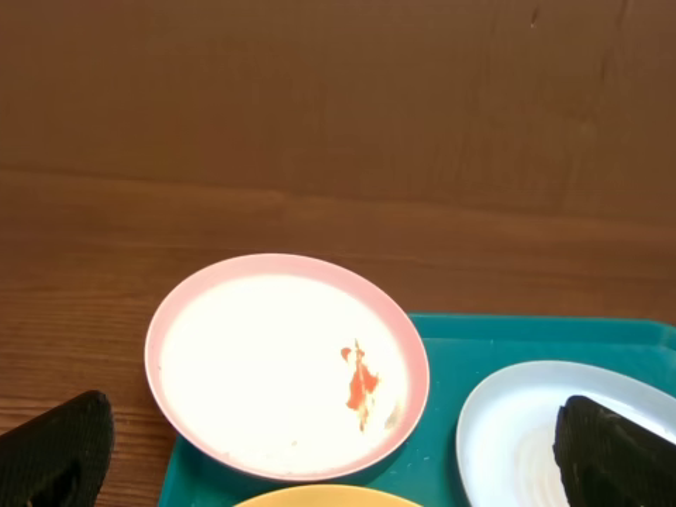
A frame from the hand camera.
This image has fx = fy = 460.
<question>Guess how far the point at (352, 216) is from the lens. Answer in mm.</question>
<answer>555</answer>
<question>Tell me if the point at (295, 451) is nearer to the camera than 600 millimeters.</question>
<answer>Yes.</answer>
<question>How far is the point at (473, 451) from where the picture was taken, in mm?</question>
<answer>269</answer>
